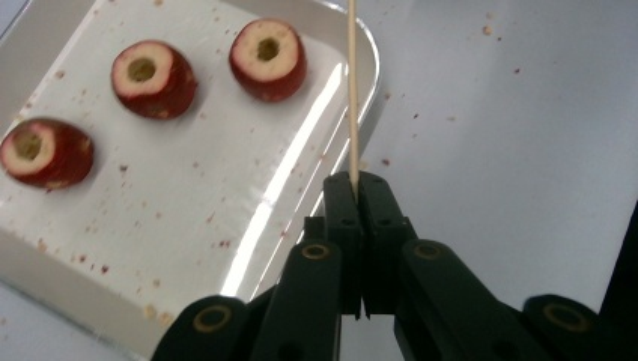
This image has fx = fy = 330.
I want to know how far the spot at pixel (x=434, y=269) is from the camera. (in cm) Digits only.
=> 6.1
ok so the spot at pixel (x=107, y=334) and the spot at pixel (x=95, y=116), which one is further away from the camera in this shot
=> spot at pixel (x=95, y=116)
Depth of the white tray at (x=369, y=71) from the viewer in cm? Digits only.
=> 13.1
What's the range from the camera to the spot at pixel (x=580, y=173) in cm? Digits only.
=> 13.2
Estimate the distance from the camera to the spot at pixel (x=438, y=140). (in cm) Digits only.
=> 13.8
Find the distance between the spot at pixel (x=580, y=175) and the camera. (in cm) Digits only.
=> 13.2
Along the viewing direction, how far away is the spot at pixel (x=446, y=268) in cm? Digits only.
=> 6.2
